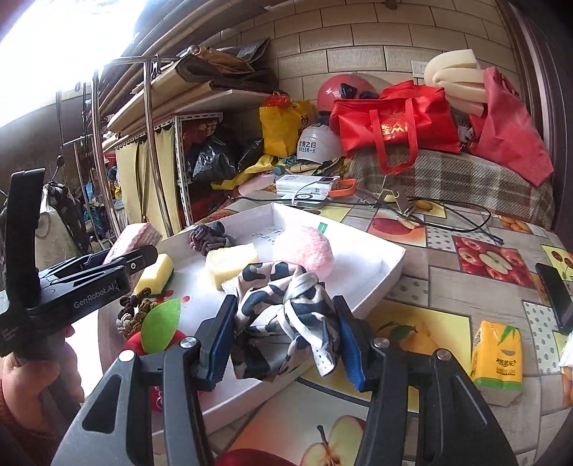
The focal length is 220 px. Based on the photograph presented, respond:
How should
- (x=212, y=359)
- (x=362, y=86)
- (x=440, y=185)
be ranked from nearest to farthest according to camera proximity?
(x=212, y=359)
(x=440, y=185)
(x=362, y=86)

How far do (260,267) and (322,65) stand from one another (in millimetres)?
1102

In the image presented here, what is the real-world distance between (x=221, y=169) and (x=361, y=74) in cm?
72.1

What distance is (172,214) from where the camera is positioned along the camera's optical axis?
102.0 centimetres

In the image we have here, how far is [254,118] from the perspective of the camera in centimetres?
104.5

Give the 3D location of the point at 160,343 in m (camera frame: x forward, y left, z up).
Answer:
(0.119, 0.081, -0.066)

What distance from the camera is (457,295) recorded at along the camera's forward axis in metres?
0.195

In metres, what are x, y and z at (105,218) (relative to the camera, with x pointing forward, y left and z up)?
(2.324, 2.486, 0.345)

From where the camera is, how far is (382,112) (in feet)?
1.723

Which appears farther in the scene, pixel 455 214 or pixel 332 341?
pixel 455 214

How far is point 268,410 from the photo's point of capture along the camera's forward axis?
0.126 m

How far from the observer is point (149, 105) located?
608mm

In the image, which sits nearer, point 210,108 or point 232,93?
point 232,93

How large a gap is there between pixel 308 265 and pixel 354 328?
110 millimetres

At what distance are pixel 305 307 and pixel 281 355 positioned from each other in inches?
1.12

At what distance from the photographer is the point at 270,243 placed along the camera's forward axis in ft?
1.112

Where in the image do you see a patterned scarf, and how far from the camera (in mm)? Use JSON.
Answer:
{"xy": [287, 315], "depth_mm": 91}

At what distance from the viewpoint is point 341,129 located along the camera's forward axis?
61.7 cm
